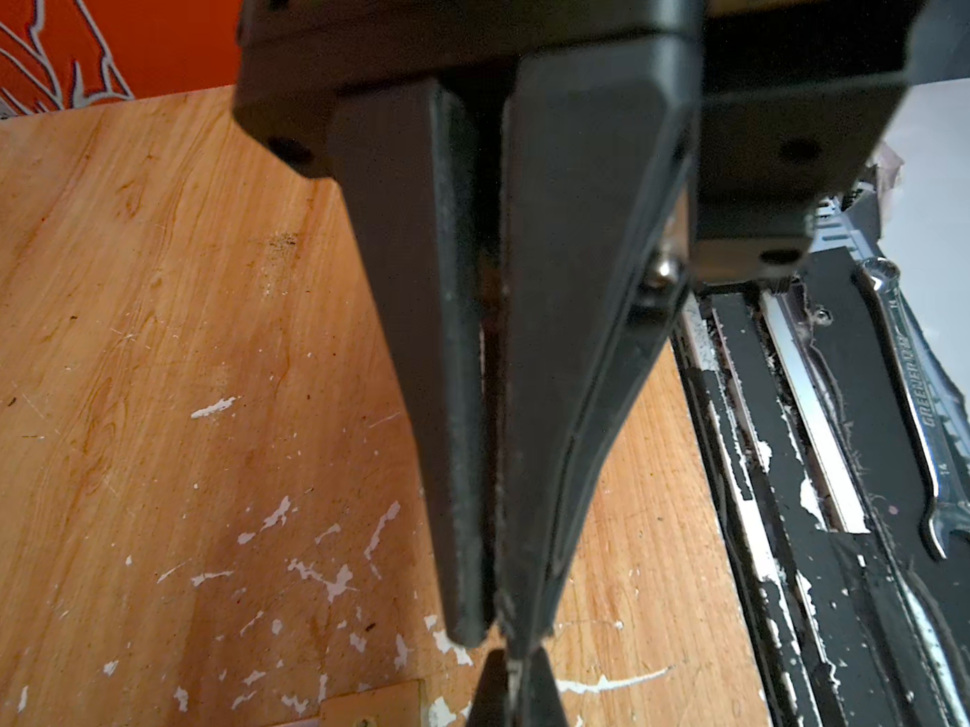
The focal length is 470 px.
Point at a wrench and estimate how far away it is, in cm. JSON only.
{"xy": [950, 513], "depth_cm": 22.3}
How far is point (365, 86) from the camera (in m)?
0.065
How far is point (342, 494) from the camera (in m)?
0.266
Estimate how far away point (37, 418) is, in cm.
31.3
